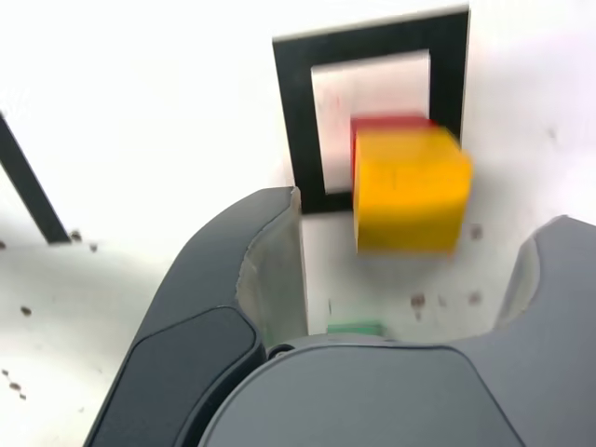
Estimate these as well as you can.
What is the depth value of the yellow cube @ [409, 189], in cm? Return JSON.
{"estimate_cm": 13.1}
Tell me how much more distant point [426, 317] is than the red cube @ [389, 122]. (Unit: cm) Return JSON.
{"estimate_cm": 7.7}
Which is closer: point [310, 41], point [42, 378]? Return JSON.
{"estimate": "point [310, 41]"}
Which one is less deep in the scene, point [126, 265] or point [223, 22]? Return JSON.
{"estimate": "point [223, 22]"}
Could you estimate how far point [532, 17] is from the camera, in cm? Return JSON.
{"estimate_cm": 17.1}
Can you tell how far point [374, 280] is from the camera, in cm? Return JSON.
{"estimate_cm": 25.7}
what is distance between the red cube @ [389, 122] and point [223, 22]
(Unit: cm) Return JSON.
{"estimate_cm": 10.0}
